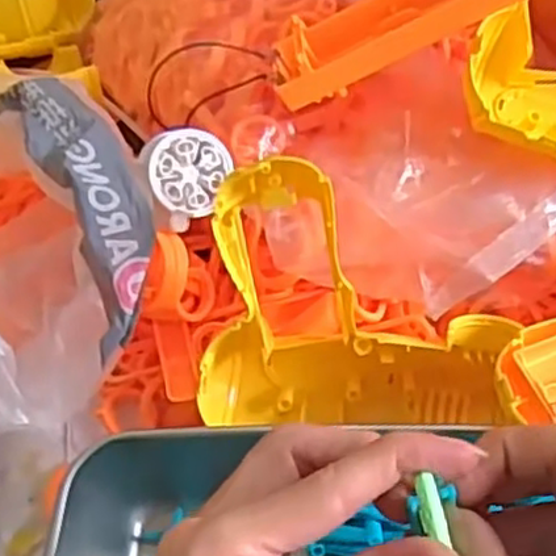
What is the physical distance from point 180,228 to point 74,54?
0.553 ft

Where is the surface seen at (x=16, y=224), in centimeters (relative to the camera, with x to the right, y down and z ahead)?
(-11.5, -2.3, 38.4)

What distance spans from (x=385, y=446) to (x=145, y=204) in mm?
153

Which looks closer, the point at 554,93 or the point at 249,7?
the point at 554,93

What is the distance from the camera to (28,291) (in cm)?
37.1

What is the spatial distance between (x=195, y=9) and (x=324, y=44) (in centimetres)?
7.5

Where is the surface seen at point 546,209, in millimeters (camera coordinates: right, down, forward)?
(103, -26, 320)

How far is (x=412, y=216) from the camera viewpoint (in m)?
0.329

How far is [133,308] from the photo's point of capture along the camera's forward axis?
326 millimetres

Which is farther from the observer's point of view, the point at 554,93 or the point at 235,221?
the point at 554,93

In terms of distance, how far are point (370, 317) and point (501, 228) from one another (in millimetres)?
68

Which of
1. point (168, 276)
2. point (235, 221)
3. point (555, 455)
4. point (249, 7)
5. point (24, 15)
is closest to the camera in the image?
point (555, 455)

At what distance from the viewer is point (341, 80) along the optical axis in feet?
1.141

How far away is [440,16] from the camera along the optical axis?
1.090 ft

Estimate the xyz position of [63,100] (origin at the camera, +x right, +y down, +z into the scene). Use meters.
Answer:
(-0.088, -0.073, 0.363)

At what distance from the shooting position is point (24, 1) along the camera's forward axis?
472 mm

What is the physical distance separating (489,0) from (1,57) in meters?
0.269

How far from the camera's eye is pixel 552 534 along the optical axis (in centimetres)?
25.2

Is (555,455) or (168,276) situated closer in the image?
(555,455)

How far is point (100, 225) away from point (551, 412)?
0.178m

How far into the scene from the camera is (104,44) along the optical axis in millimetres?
452

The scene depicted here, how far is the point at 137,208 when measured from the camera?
0.331 meters

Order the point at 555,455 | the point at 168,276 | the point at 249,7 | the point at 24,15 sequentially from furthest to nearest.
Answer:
the point at 24,15 > the point at 249,7 > the point at 168,276 > the point at 555,455
